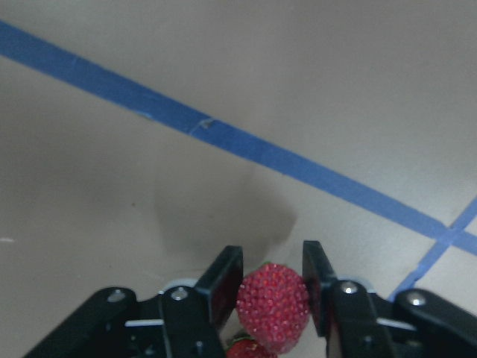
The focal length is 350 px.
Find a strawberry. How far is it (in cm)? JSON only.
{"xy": [273, 303], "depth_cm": 12.9}
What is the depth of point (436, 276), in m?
0.18
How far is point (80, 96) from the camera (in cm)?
10.8
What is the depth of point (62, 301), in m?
0.15
